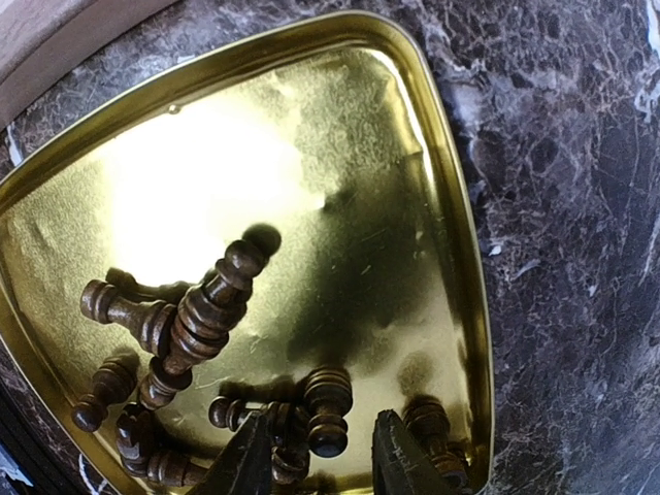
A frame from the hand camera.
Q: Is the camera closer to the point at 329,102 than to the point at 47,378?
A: Yep.
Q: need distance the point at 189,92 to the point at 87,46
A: 4 cm.
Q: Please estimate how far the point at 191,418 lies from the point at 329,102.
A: 12 cm.
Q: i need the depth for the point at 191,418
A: 12 cm.
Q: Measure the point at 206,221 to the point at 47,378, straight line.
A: 11 cm.
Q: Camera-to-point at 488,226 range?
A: 9 cm.
